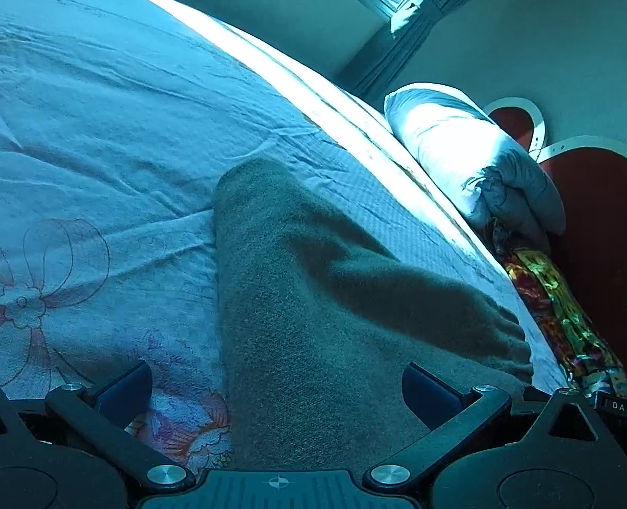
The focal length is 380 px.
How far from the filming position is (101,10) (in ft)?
1.470

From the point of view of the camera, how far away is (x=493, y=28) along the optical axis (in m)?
1.616

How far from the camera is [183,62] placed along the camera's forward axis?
1.480ft

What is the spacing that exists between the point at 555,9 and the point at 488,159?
1374 mm

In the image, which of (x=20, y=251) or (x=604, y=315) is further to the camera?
(x=604, y=315)

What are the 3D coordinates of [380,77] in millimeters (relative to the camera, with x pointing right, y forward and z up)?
(333, 1677, 848)

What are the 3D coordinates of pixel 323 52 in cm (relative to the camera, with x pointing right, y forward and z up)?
(6.2, 161.8, 94.9)

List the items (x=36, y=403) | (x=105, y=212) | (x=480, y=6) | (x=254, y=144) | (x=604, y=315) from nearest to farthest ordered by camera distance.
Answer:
1. (x=36, y=403)
2. (x=105, y=212)
3. (x=254, y=144)
4. (x=604, y=315)
5. (x=480, y=6)

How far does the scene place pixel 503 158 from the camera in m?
0.850

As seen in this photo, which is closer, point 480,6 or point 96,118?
point 96,118

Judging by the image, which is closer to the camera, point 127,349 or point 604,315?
point 127,349

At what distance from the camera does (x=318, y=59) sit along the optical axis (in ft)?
5.377

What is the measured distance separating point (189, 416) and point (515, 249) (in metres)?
0.967

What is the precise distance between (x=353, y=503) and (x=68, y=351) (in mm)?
122

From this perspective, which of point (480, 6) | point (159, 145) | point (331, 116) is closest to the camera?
point (159, 145)

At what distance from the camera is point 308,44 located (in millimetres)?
1563

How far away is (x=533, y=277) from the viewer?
830 mm

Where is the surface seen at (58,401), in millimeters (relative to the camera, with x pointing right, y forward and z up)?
(-63, 75, -36)

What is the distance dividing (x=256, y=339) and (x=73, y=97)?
25.4 cm

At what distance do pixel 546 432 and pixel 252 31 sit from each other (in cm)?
171.5

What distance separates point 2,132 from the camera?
17.3 cm

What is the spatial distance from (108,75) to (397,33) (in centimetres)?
164.9

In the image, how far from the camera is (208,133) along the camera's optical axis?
0.336 m
